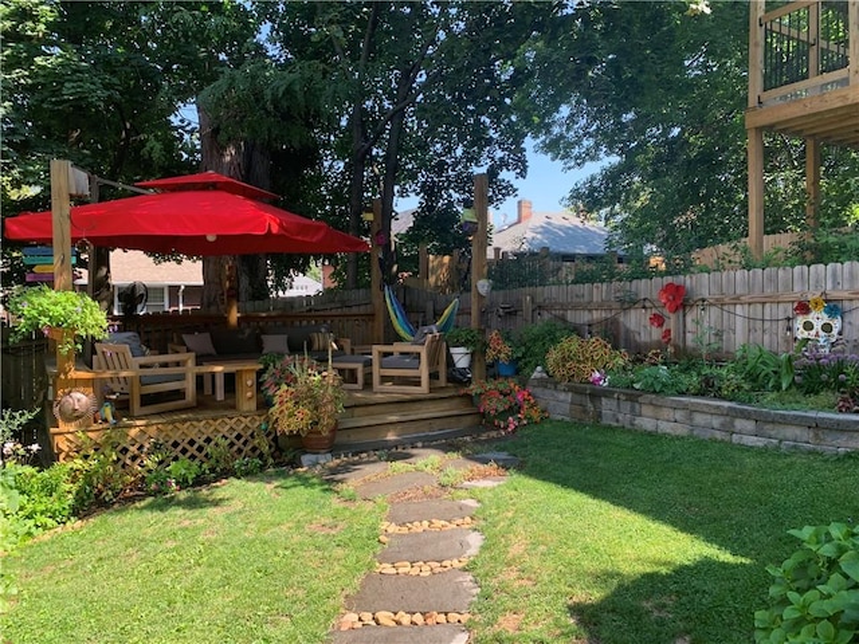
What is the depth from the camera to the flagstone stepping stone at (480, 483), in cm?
459.4
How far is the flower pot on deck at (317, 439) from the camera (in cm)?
553.5
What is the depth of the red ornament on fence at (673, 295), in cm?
640.6
